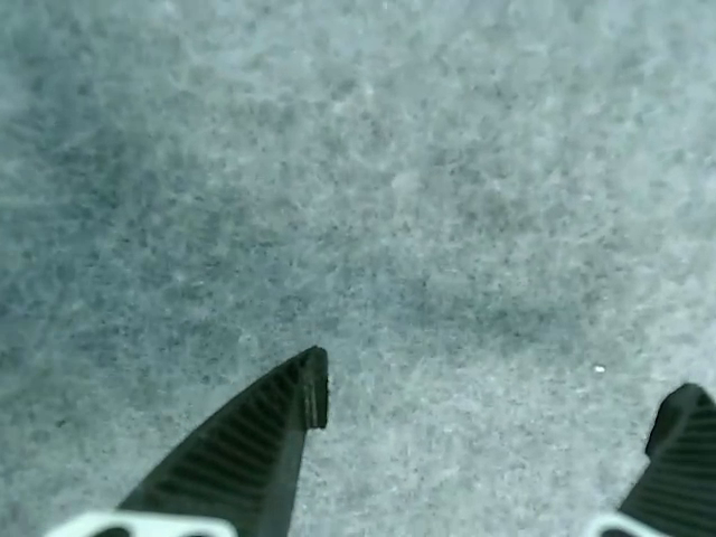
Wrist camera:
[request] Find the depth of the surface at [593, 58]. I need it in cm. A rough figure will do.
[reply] 12 cm
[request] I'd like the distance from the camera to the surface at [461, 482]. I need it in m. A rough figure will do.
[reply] 0.14 m
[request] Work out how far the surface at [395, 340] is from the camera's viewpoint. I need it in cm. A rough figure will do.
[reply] 13 cm
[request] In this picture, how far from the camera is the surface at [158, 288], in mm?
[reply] 128 mm
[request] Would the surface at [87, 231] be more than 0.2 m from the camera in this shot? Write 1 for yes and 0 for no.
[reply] 0
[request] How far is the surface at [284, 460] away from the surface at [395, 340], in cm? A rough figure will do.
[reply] 5 cm
